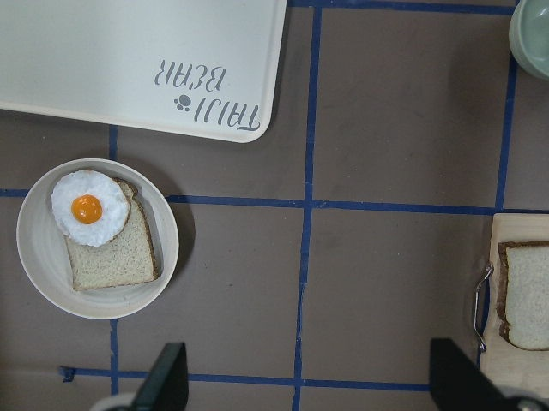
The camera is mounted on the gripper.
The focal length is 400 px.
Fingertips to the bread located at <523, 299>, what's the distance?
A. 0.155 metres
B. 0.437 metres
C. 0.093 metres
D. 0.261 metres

B

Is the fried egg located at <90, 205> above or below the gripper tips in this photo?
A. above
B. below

A

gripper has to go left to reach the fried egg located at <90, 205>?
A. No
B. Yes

B

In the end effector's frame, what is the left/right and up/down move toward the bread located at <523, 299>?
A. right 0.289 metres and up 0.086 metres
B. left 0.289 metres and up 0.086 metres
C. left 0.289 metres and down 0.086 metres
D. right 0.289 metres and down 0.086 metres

D

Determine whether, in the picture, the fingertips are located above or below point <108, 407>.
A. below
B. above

B

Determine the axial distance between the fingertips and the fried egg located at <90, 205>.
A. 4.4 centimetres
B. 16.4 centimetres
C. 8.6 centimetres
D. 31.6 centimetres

D

